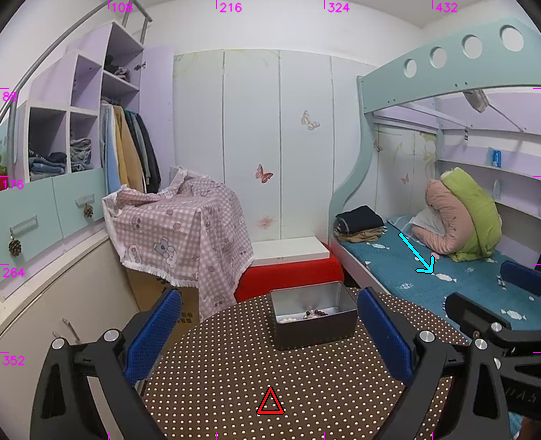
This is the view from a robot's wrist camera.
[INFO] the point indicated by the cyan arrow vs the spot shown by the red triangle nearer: The spot shown by the red triangle
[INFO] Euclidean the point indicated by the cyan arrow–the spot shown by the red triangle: 1.19 m
